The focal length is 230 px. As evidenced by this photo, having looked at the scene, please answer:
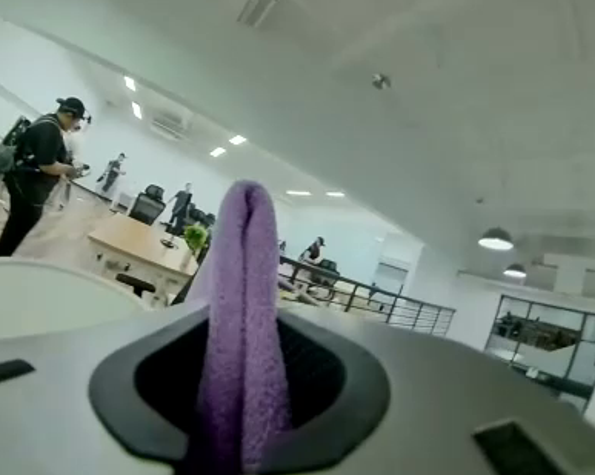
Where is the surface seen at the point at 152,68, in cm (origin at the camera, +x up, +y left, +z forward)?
(173.8, 147.1, 168.1)

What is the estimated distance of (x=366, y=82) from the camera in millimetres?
2493

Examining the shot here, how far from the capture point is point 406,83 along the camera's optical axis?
231.2cm

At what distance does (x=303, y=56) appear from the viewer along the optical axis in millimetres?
2252

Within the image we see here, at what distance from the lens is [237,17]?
1808mm

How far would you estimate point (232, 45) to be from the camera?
192.1 cm

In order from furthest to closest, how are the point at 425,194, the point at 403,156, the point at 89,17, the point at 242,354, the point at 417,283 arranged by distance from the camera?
1. the point at 417,283
2. the point at 425,194
3. the point at 403,156
4. the point at 89,17
5. the point at 242,354

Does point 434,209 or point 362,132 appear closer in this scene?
point 362,132

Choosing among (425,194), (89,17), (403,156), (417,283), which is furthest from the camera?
(417,283)

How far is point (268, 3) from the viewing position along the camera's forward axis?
5.259 feet

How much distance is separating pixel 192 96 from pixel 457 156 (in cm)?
369.1

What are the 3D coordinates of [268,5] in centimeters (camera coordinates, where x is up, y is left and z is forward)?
(230.8, 17.5, 160.3)

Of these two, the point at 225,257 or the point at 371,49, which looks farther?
the point at 371,49

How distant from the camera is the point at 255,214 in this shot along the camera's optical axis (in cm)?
10.1

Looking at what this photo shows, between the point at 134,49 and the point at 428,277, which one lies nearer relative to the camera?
the point at 134,49

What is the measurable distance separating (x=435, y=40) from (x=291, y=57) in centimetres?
159.5

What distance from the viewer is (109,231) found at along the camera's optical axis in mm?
1303

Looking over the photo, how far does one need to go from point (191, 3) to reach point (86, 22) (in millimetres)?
1260

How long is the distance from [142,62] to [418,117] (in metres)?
3.47

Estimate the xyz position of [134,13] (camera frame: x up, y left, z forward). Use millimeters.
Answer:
(2381, 1679, 1335)

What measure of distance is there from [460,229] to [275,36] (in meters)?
4.90

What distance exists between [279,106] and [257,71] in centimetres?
48.6

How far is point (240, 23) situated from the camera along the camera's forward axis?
6.070 ft
